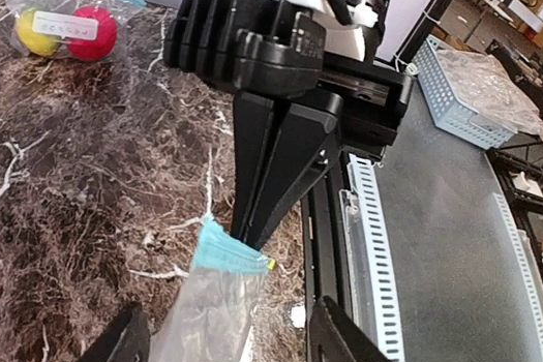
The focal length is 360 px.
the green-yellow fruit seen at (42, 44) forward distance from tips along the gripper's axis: 36.4 centimetres
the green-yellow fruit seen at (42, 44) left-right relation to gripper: left
